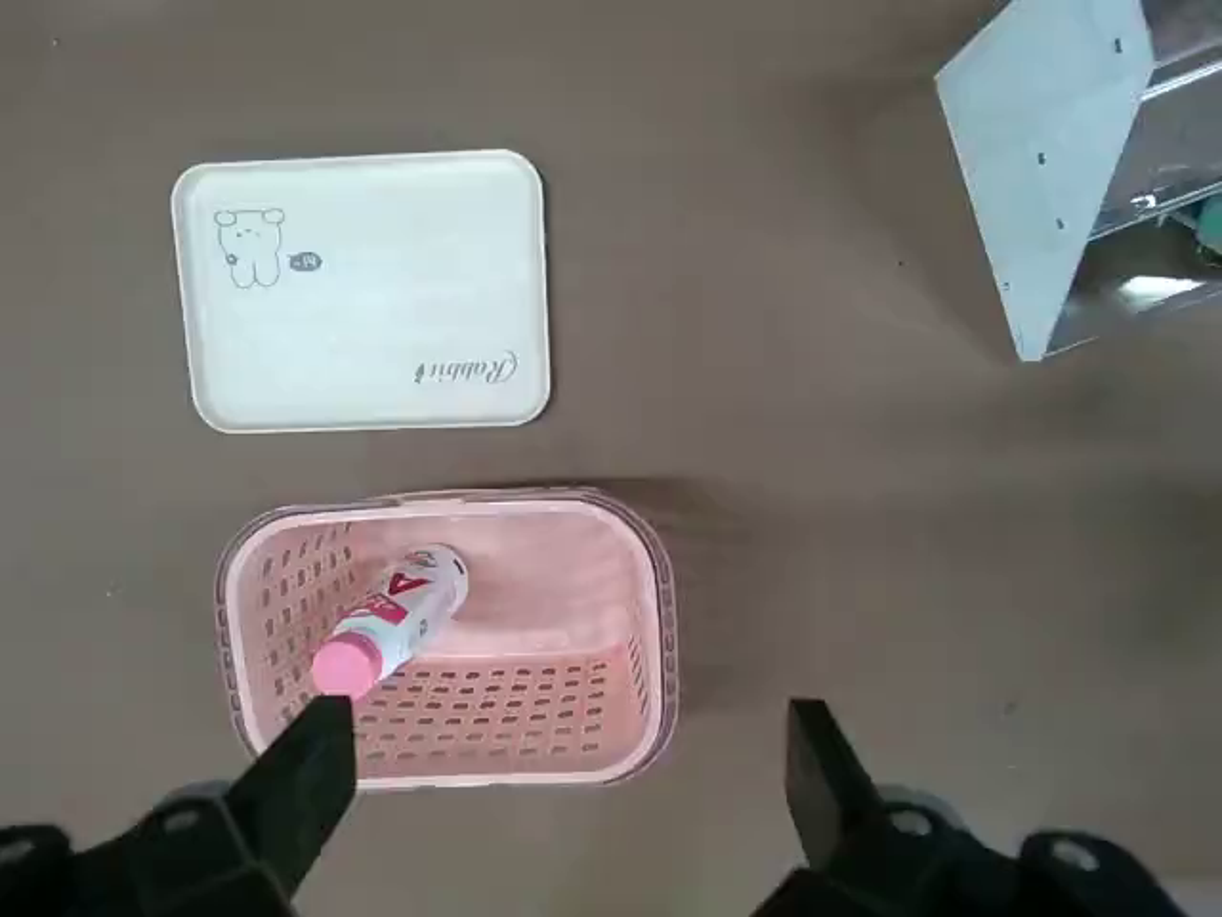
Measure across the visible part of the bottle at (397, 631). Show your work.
Real span ≈ 5.1 cm
Edge pixels: (365, 598), (417, 652)
Span in the image = √((417 - 365)² + (652 - 598)²) = 75 px
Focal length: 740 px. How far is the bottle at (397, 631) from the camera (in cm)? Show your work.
Distance = focal length × real span / span in the image = 740 × 5.1 / 75 = 50.3 cm
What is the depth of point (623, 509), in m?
0.47
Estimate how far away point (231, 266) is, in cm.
61.9
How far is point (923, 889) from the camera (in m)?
0.08
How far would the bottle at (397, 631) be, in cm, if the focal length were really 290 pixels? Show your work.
Distance = focal length × real span / span in the image = 290 × 5.1 / 75 = 19.7 cm
